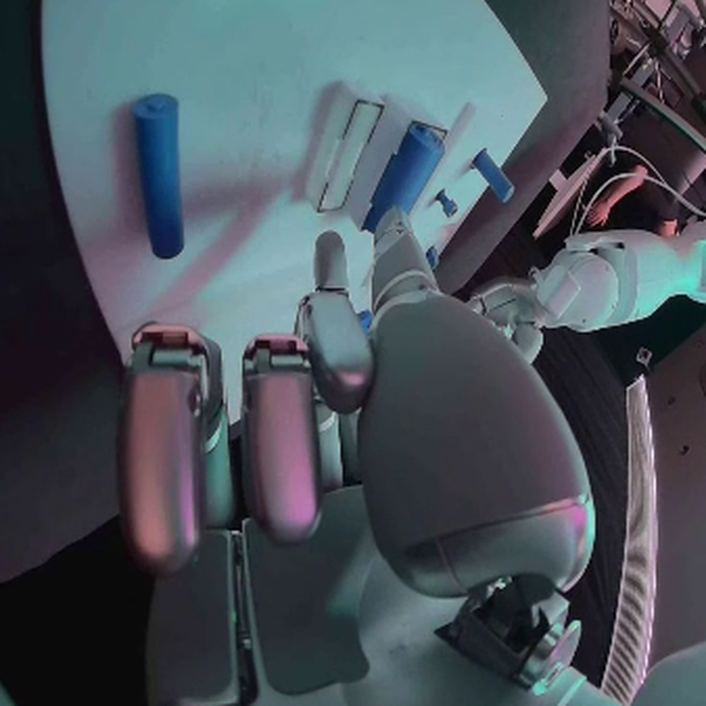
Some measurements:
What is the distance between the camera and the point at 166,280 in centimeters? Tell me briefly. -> About 12 cm.
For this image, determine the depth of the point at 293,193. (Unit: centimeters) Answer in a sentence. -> It's about 14 cm away.
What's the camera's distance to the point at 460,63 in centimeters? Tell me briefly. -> Roughly 12 cm from the viewpoint.
